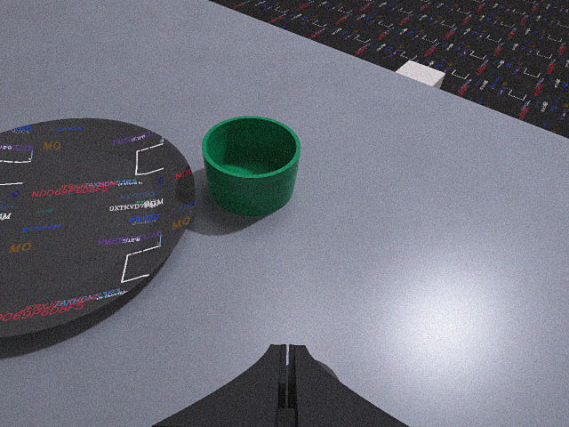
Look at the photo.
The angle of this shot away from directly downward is 42°.
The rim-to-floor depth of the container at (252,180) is 42mm.
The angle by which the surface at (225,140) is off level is 88°.
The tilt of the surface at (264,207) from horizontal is 86°.
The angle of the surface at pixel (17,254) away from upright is 90°.
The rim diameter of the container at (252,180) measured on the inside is 74mm.
